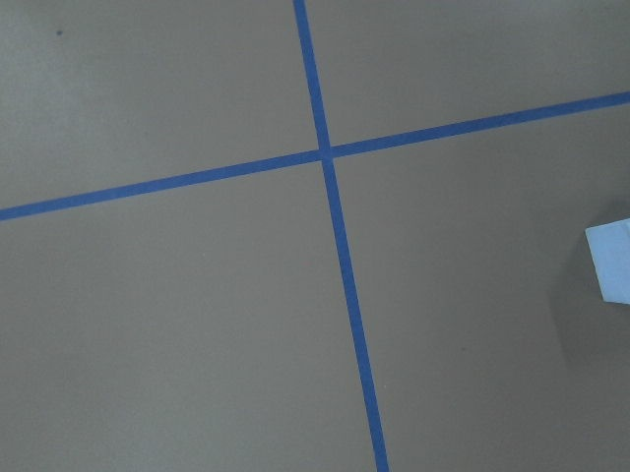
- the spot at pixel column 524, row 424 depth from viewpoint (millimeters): 377
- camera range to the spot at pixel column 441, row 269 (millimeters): 386
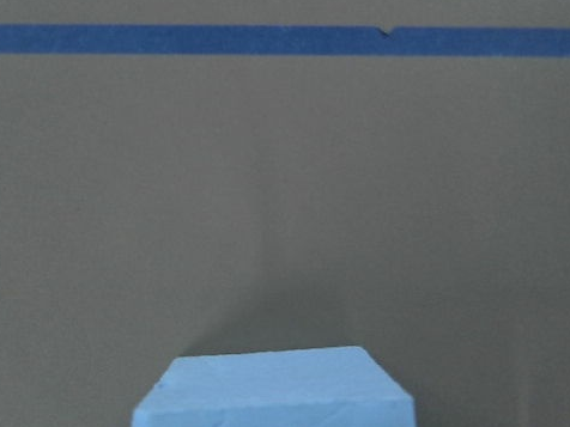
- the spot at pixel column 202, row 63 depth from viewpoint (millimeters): 183
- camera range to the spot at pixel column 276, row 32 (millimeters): 185
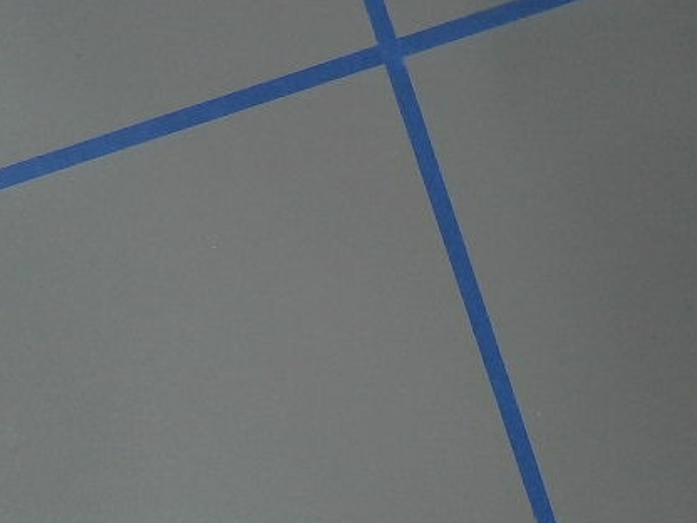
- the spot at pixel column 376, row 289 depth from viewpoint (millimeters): 404
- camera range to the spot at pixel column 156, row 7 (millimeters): 403
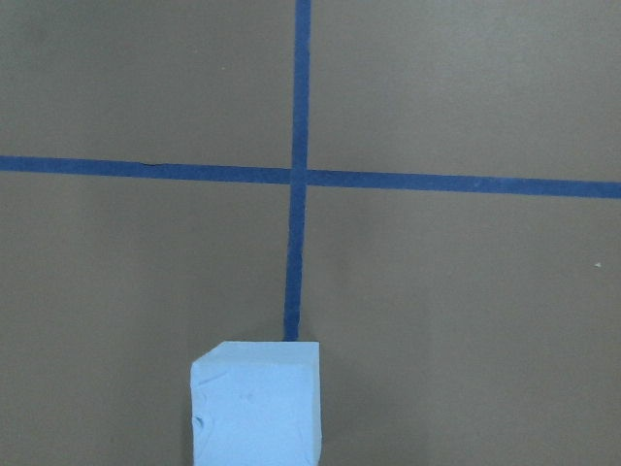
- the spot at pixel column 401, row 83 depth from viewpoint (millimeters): 282
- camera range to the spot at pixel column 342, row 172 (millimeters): 280
